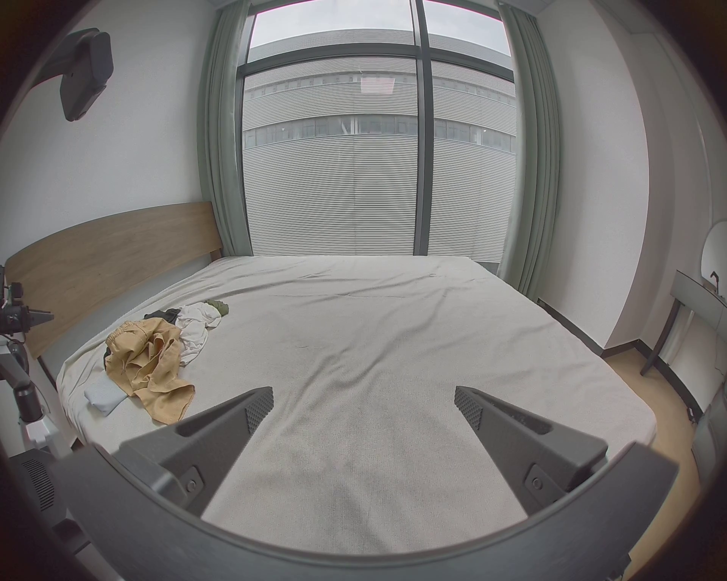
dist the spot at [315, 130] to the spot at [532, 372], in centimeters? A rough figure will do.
178
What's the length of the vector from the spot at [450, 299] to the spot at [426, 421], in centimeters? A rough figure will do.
54
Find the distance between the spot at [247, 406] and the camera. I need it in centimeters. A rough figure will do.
7
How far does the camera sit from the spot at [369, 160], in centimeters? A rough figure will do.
127
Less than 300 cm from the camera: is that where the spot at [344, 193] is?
Yes
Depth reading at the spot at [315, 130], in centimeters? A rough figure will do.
117
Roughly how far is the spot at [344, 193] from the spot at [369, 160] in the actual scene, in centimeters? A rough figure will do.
31
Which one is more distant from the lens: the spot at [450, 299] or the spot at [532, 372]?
spot at [450, 299]
